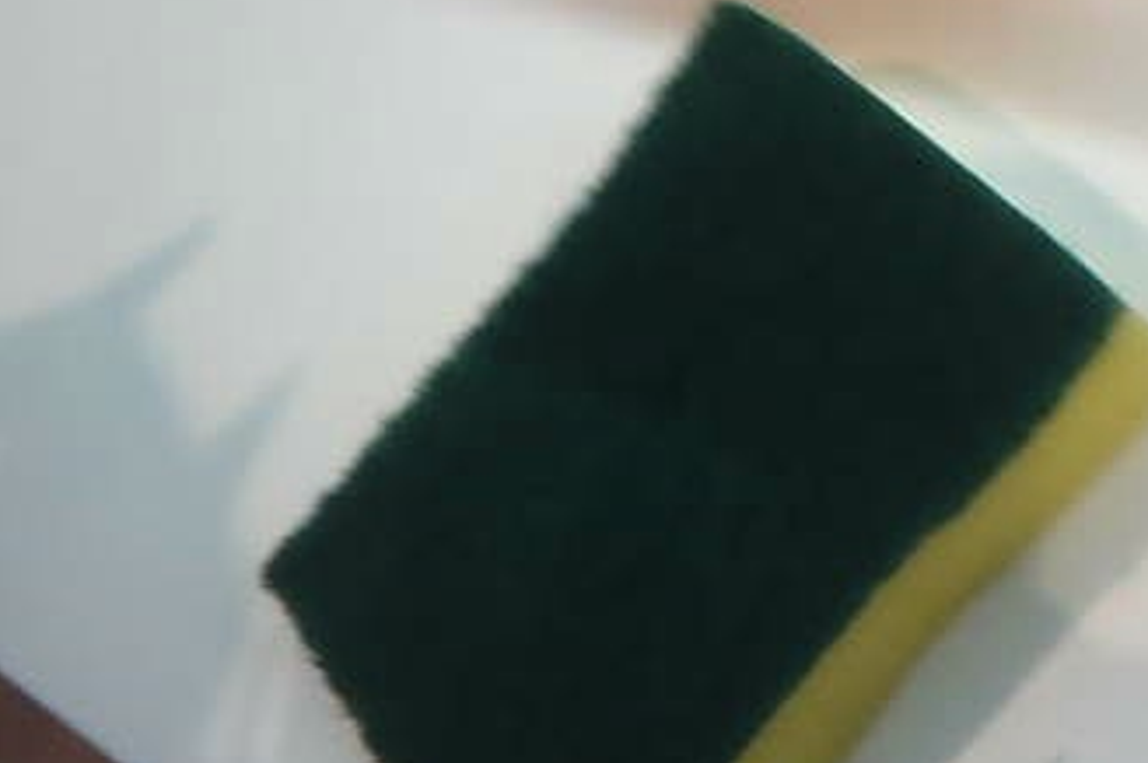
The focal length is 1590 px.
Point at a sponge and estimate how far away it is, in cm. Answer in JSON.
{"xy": [652, 544], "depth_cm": 18.9}
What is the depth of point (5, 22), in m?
0.348
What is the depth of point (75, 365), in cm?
29.9
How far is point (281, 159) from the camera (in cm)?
28.6
